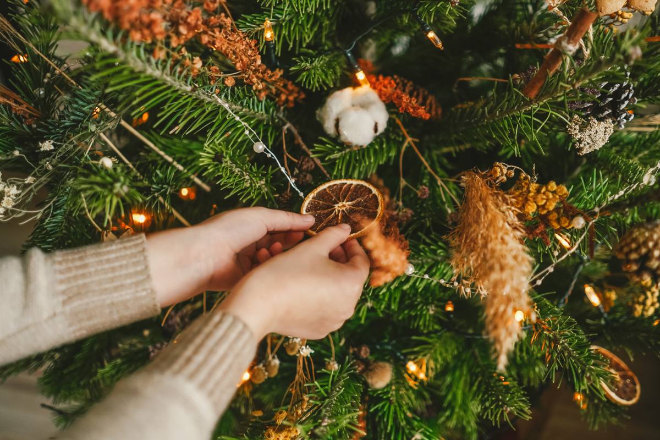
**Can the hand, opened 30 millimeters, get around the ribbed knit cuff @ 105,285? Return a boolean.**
False

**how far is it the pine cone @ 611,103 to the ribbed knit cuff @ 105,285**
452 millimeters

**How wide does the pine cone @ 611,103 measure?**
47 millimeters

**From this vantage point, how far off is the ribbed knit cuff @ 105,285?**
346 millimeters

